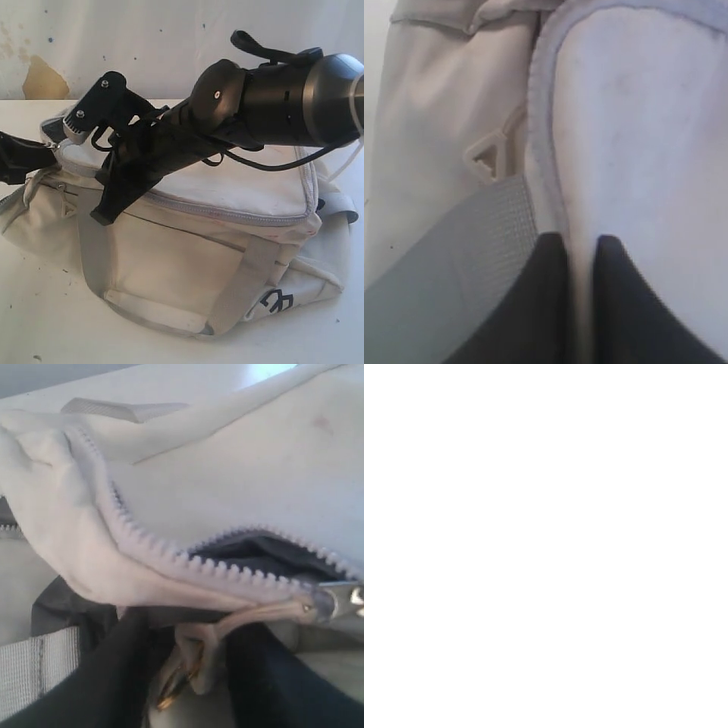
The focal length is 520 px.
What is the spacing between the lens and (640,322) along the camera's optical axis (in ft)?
0.270

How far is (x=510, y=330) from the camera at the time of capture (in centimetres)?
8.1

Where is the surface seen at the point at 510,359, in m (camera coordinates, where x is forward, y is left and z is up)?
(0.073, 0.005, -0.024)

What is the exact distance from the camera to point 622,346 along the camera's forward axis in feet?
0.250

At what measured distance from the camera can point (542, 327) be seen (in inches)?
3.22

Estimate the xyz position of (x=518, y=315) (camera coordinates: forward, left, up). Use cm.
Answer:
(8.5, 0.4, -2.1)

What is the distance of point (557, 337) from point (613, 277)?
0.019m

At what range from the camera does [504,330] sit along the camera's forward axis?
0.081m

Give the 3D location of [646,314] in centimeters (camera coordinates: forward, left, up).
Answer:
(8.5, -1.6, -2.1)

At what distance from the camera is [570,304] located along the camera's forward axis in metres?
0.097

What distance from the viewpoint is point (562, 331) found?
0.086m

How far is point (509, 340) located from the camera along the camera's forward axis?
7.9 centimetres

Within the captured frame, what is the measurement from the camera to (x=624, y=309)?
0.282 feet
